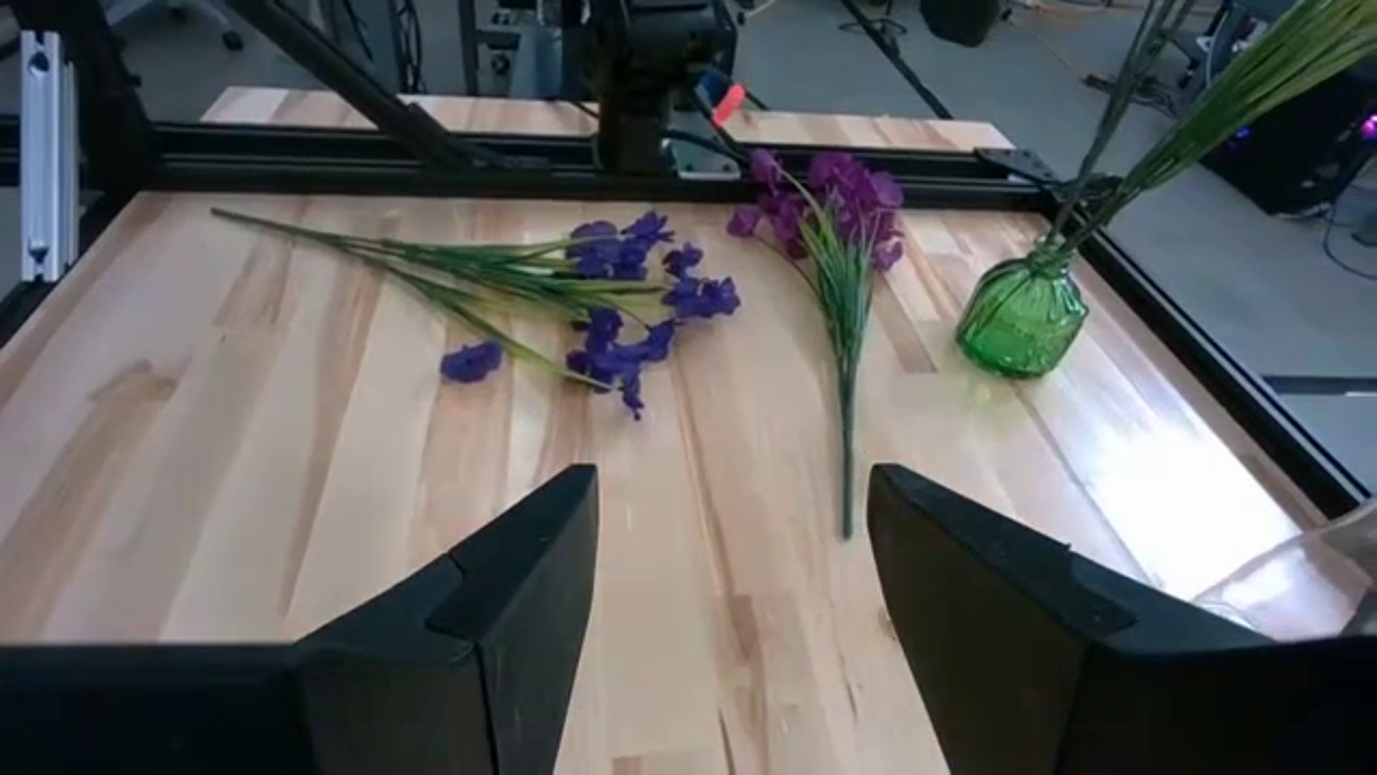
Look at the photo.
Query: 5.7 inches of clearance, enough for the green vase at (1025, 313)? Write 1 for yes and 0 for no.
Result: 1
Query: I'd like to know which is nearer the camera: the green vase at (1025, 313) or the dark blue-violet sprig at (829, 216).
Result: the green vase
Query: distance from the dark blue-violet sprig at (829, 216) to the green vase at (1025, 313)?
Result: 6.0 inches
